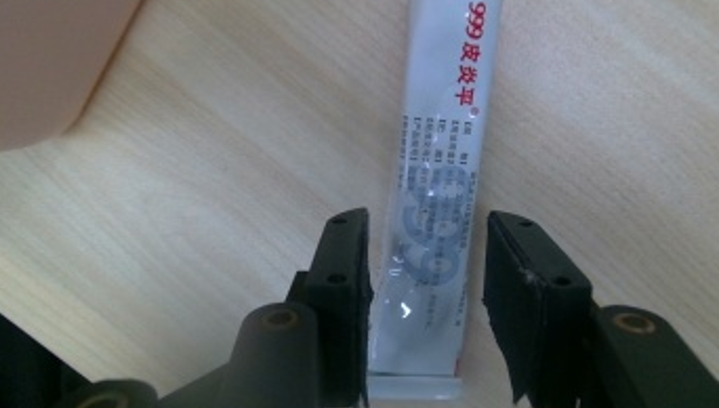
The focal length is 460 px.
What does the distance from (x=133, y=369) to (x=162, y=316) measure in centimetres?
2.5

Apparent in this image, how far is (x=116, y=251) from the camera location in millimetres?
151

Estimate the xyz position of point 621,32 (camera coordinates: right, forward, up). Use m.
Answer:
(0.065, 0.111, 0.043)

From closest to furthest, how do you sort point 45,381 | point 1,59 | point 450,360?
point 1,59 → point 450,360 → point 45,381

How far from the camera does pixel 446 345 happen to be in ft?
0.414

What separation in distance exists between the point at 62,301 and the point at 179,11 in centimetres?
10.5

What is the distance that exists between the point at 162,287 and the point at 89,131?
53mm

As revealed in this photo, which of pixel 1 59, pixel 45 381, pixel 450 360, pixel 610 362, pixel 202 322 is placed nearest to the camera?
pixel 610 362

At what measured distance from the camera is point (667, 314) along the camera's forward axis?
124 millimetres

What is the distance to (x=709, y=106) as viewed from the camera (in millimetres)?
111

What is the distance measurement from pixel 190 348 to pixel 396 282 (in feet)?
0.260

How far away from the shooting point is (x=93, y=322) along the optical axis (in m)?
0.159

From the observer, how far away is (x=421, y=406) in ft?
0.471

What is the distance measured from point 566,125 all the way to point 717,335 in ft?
0.248

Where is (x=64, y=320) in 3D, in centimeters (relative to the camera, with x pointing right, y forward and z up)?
(-10.1, 16.1, -4.0)

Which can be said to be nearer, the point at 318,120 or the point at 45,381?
the point at 318,120

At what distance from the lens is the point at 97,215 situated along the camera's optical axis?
150mm

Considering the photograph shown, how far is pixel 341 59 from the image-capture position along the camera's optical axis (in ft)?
0.411

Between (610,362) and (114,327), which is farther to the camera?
(114,327)

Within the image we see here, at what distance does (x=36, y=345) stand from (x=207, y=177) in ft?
0.534

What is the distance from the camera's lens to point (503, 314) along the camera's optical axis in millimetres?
87

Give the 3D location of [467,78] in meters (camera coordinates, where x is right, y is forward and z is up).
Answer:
(0.025, 0.104, 0.028)
